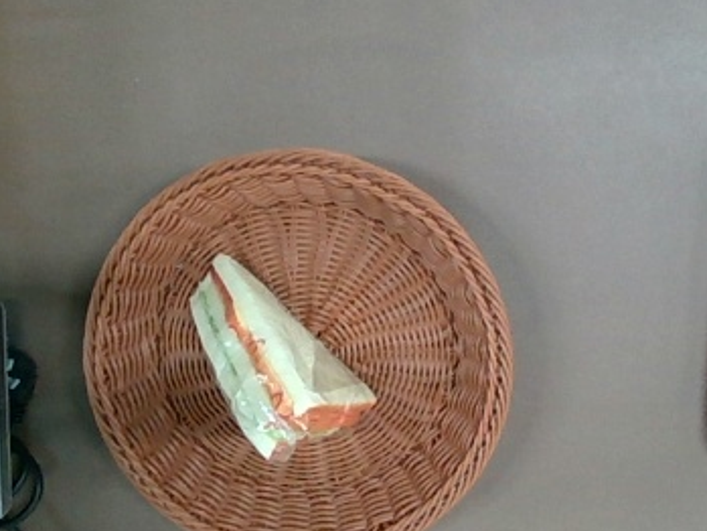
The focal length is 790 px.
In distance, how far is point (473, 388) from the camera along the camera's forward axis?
552 mm

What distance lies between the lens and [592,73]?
21.35 inches

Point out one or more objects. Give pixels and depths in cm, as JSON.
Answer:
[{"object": "sandwich", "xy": [272, 365], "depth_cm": 49.4}, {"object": "round reddish-brown basket", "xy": [418, 467], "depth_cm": 57.6}]

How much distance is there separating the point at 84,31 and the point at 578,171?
36.3cm

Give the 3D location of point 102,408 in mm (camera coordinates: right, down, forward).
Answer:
(-173, 100, 559)

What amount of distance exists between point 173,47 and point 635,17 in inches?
12.71

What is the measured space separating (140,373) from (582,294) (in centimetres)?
32.8

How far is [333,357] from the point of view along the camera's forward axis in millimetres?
558

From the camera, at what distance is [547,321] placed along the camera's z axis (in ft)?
1.885

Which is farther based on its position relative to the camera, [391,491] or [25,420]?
[25,420]

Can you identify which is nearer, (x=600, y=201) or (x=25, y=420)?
(x=600, y=201)

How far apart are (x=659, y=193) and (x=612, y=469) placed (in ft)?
0.701

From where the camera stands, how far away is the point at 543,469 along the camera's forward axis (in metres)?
0.593

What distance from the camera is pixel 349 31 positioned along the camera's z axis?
55.5 centimetres

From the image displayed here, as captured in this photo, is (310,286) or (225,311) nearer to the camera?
(225,311)

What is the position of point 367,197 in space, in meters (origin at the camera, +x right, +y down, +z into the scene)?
(0.010, -0.045, 0.531)

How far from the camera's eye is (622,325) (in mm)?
569

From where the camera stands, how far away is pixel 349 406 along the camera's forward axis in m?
0.523
